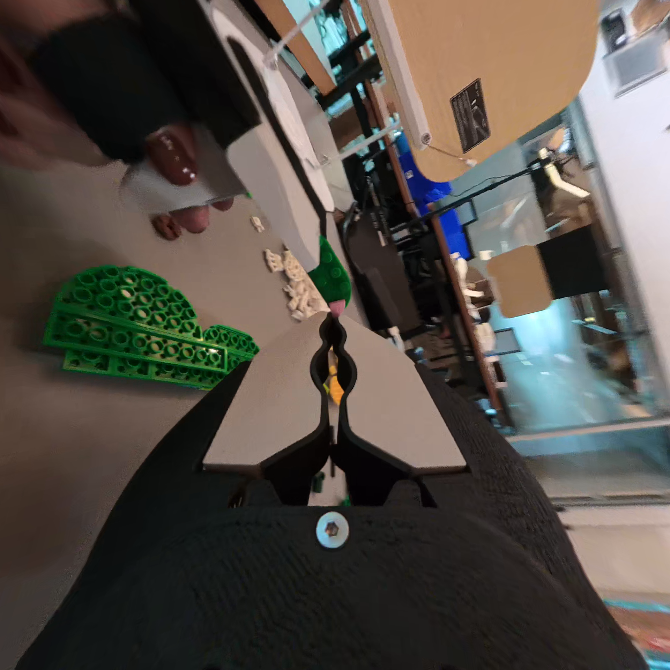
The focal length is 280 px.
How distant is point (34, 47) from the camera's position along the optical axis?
0.064 meters

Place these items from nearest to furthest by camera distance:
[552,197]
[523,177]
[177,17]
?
[177,17]
[552,197]
[523,177]

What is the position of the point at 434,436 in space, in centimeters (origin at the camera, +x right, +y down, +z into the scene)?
(2.5, 2.6, 7.1)

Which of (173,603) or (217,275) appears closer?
(173,603)

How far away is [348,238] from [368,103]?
176.7 cm

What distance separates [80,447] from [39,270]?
0.077 m

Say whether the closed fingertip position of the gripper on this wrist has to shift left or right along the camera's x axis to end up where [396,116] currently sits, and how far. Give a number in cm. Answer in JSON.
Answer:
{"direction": "right", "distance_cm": 53.8}

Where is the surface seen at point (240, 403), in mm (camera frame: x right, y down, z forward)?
(-27, 20, 80)

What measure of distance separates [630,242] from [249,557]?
4.200m

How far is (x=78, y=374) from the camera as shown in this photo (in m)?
0.121

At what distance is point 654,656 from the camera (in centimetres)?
299.6

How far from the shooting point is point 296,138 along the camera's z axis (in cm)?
39.8

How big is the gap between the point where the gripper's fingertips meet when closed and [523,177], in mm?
4074

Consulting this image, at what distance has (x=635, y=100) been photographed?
2653mm

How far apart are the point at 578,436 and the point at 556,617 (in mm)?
5424

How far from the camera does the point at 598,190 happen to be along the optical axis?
2.966 meters

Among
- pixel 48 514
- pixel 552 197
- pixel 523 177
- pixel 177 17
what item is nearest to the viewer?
pixel 177 17

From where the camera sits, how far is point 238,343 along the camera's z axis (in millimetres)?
189

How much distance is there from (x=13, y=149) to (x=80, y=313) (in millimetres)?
59

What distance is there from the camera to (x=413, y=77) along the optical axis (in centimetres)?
33.2

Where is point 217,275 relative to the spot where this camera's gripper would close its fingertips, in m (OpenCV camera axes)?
(-0.087, -0.036, 0.064)

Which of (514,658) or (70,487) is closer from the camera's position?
(514,658)

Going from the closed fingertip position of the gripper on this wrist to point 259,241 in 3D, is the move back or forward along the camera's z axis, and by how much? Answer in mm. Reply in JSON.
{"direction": "forward", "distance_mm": 123}

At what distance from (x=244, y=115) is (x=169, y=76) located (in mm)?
21

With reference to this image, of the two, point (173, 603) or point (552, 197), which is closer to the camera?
point (173, 603)

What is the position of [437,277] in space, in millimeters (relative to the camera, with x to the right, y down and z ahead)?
(587, -328, 1618)

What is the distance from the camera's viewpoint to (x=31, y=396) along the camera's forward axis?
0.107 metres
